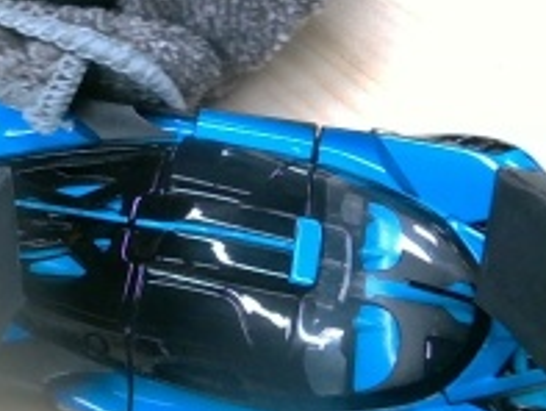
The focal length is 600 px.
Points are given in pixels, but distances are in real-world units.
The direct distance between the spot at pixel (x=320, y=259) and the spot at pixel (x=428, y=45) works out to 8.8 cm.
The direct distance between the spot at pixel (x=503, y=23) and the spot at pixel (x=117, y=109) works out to 10.9 cm.
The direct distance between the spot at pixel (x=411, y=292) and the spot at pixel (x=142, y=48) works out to 6.7 cm.
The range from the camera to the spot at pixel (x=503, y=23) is 16.7 cm.
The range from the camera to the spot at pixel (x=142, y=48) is 11.5 cm.
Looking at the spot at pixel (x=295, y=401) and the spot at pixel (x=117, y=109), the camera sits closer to the spot at pixel (x=295, y=401).
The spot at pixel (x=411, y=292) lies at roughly 10.6 cm from the camera.
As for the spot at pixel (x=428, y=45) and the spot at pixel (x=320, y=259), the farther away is the spot at pixel (x=428, y=45).
